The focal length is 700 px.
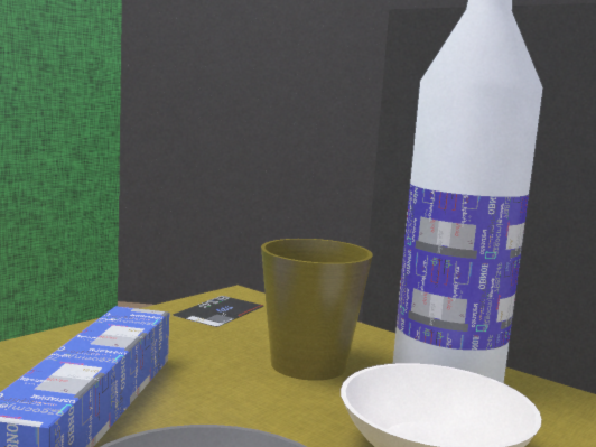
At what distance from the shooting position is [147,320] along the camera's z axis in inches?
20.93

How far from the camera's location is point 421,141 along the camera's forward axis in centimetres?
52.3

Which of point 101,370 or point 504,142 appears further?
point 504,142

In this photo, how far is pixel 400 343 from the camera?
1.815ft

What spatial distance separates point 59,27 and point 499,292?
606 millimetres

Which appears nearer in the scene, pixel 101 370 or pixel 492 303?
pixel 101 370

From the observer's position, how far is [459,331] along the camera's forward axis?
0.52 meters

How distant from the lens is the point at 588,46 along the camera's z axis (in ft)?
2.64

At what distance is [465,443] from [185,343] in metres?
0.26

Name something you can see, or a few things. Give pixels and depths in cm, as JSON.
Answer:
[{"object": "cup", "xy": [313, 304], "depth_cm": 52.6}, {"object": "bowl", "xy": [439, 417], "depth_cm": 48.1}, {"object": "bottle", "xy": [469, 189], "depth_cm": 50.0}, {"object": "box", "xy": [65, 402], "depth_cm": 38.8}]

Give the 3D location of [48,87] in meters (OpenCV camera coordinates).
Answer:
(-0.297, -0.162, 0.838)

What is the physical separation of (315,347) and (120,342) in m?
0.15

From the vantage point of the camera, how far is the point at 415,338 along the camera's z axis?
53.6 cm

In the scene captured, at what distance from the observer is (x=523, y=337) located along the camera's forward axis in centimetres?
88.7

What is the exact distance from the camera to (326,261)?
0.60 metres

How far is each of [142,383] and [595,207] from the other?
0.57 m

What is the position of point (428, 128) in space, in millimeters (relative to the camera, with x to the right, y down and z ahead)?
(95, -69, 515)
